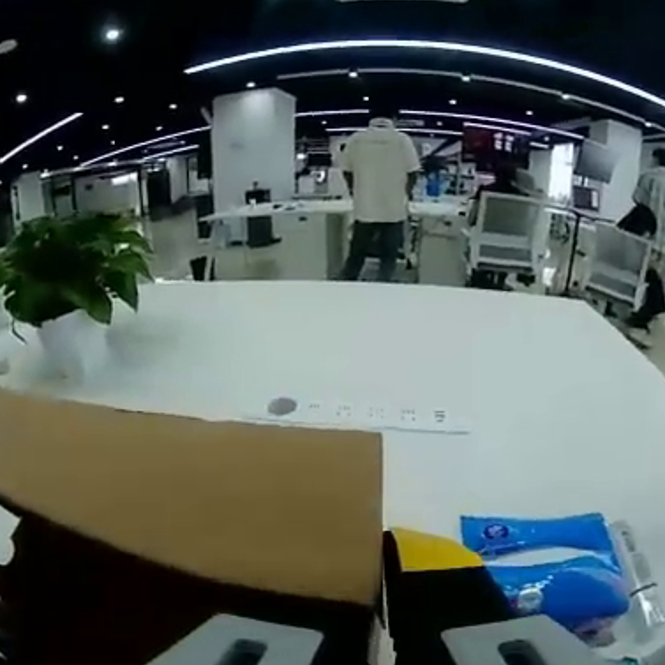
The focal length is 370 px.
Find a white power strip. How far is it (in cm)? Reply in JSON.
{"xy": [298, 411], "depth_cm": 48.8}
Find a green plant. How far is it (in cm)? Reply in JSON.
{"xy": [60, 267], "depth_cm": 44.1}
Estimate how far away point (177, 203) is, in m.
5.140
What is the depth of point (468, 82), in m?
4.203
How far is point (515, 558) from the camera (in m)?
0.228
